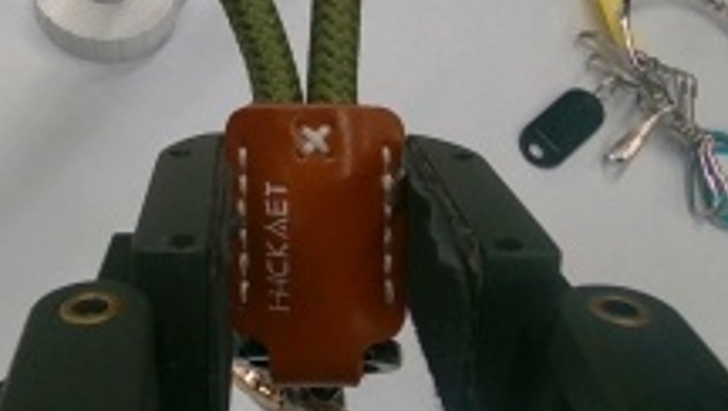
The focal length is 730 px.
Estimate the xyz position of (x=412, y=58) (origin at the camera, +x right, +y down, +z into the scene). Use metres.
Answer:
(0.020, -0.064, 0.327)

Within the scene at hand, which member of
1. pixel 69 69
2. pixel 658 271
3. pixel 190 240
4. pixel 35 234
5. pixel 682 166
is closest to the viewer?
pixel 190 240

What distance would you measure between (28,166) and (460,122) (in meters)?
0.178

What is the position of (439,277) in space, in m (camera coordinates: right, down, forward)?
(0.009, 0.009, 0.088)

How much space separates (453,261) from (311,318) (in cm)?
2.2

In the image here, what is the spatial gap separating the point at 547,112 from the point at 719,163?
8.3cm

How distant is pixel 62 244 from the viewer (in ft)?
0.844

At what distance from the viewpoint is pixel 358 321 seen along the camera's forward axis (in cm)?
9.7

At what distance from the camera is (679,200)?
340 millimetres

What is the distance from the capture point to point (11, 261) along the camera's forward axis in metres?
0.250

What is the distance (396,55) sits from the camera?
32.5 centimetres

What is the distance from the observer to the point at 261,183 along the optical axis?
96 millimetres

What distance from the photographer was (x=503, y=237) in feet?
0.270

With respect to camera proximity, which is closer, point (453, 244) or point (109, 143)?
point (453, 244)

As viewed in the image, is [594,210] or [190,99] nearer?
[190,99]

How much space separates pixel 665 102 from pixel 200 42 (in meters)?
0.203

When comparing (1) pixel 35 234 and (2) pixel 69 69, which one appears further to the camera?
(2) pixel 69 69

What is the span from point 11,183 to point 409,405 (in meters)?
0.170

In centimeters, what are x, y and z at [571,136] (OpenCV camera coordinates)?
(8.8, -3.0, 33.0)

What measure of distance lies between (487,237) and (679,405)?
2.5 centimetres

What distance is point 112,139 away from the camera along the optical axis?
0.276m

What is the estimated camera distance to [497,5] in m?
0.350

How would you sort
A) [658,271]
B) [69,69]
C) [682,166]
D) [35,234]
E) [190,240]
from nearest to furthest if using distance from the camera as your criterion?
[190,240]
[35,234]
[69,69]
[658,271]
[682,166]
